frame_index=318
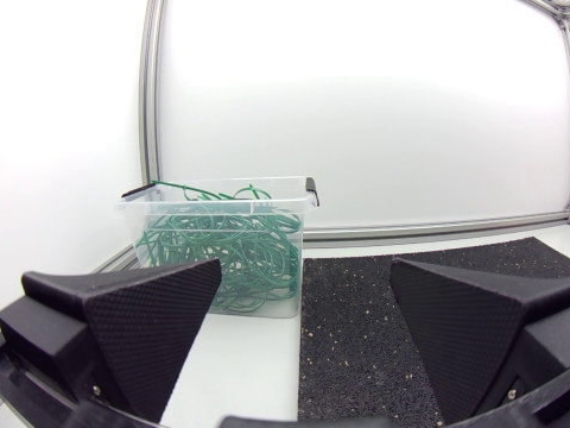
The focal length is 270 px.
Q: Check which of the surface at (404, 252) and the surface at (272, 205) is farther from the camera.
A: The surface at (404, 252)
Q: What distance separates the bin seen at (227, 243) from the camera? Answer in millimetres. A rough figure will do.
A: 326 millimetres
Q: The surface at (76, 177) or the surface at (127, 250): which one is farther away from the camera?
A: The surface at (127, 250)
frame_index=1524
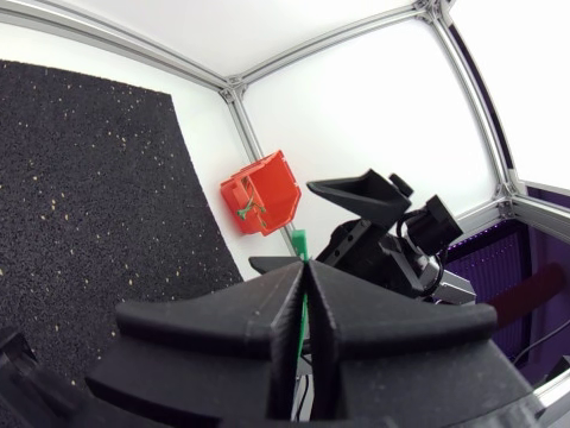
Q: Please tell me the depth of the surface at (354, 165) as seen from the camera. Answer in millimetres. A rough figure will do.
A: 814 millimetres
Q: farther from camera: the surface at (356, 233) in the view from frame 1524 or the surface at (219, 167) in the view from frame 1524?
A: The surface at (219, 167) in the view from frame 1524
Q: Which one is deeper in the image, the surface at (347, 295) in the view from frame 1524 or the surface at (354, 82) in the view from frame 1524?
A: The surface at (354, 82) in the view from frame 1524
